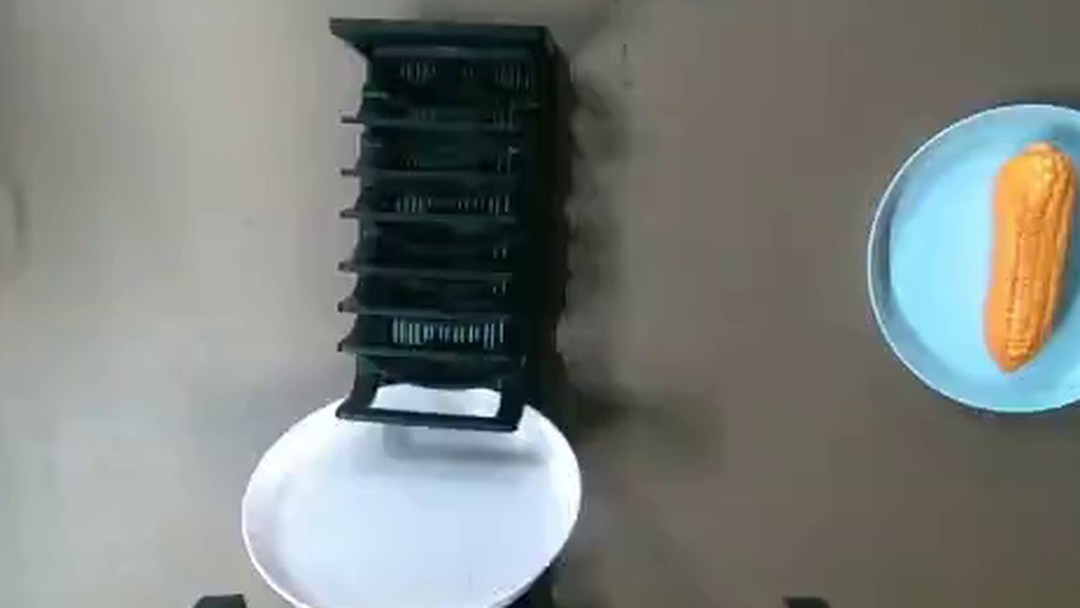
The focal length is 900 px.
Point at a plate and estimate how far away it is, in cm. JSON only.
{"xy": [932, 222], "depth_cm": 55.3}
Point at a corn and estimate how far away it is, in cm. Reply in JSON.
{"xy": [1029, 194], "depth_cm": 50.8}
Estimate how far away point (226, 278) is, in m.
0.593
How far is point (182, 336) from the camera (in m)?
0.600
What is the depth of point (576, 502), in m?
0.496
